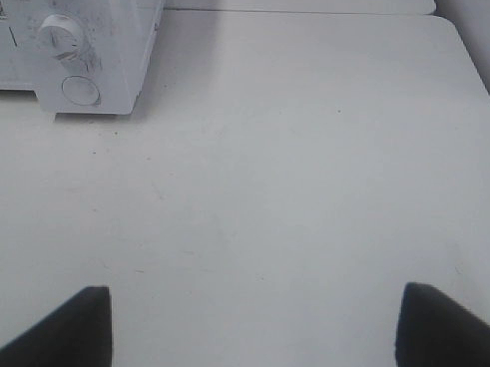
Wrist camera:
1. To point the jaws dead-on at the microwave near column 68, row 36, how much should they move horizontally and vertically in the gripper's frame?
Left: 153mm, then up: 43mm
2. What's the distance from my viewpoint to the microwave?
~431mm
